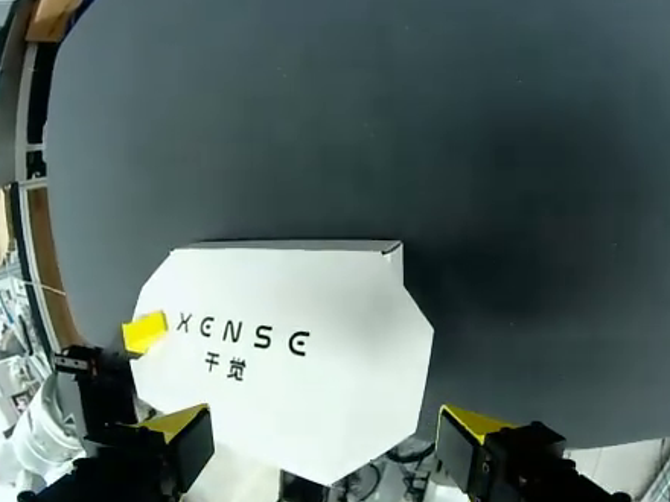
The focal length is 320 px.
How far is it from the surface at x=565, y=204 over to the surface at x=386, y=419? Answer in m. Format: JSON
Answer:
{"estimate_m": 0.184}
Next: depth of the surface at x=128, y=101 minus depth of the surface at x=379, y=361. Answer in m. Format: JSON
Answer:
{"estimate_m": 0.142}
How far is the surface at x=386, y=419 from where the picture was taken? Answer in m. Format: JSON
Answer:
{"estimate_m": 0.168}
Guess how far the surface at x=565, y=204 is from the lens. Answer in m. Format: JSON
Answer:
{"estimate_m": 0.176}
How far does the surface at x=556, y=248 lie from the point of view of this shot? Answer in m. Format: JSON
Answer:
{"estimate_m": 0.184}
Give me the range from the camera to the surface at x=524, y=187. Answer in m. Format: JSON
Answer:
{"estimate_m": 0.187}
